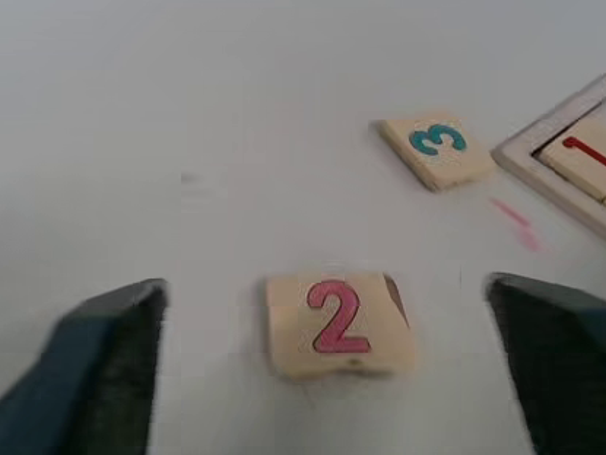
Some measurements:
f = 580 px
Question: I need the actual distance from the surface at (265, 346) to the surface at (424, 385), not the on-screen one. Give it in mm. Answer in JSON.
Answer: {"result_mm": 40}

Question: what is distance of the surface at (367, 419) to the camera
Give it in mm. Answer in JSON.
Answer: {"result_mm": 132}

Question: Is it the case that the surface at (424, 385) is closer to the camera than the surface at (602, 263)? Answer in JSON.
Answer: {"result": true}

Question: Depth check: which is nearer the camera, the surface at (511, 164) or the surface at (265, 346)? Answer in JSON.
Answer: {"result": "surface at (265, 346)"}

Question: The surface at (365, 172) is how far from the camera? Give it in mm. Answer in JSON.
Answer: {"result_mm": 188}

